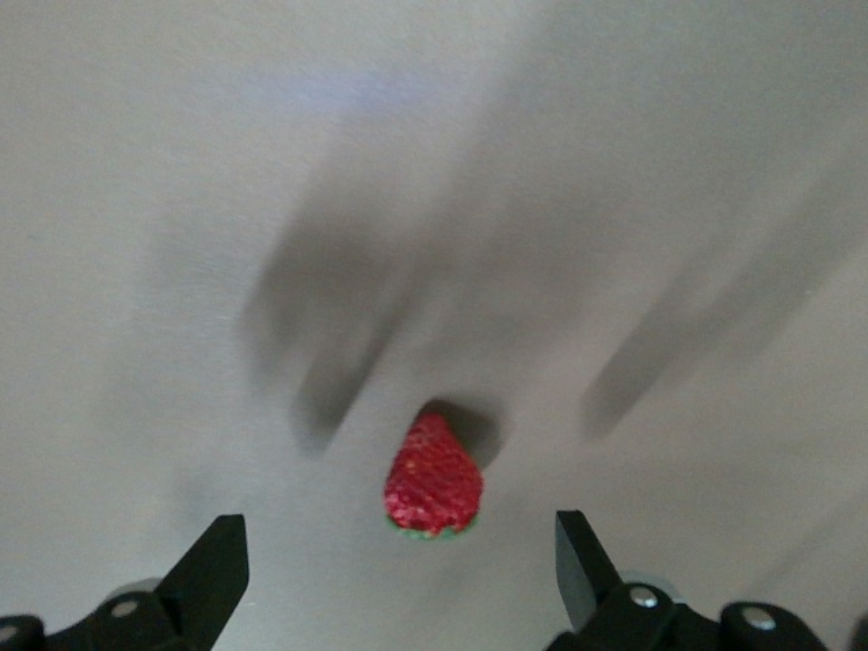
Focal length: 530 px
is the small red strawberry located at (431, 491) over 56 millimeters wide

No.

